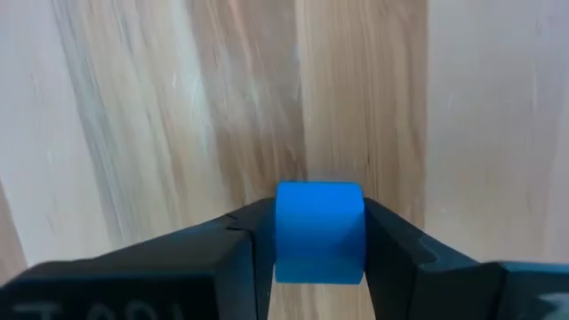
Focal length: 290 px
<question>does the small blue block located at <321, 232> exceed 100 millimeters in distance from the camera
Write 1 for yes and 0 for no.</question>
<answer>0</answer>
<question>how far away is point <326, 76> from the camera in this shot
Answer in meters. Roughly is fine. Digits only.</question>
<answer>0.10</answer>
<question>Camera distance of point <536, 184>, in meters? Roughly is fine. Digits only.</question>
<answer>0.10</answer>
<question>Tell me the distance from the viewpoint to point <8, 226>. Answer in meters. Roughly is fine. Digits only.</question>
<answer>0.12</answer>
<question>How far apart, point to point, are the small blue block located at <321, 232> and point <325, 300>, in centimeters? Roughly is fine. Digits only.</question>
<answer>5</answer>
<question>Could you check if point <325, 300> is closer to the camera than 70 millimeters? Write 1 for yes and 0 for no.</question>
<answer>0</answer>
